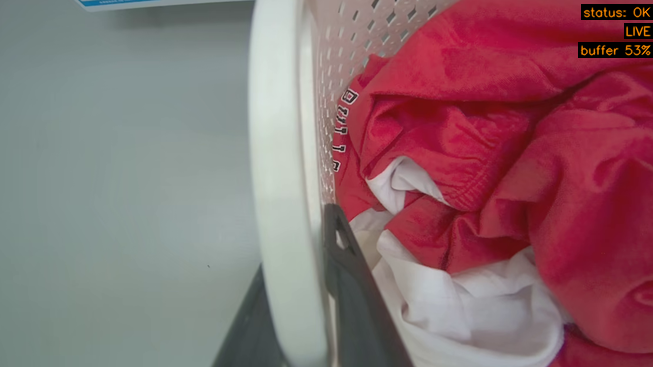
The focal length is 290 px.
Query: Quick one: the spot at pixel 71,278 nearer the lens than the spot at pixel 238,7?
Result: Yes
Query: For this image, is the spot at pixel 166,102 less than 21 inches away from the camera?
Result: Yes
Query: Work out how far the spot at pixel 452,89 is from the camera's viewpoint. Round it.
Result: About 7 inches
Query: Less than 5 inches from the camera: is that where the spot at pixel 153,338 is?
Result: No
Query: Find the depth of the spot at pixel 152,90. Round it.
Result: About 10 inches
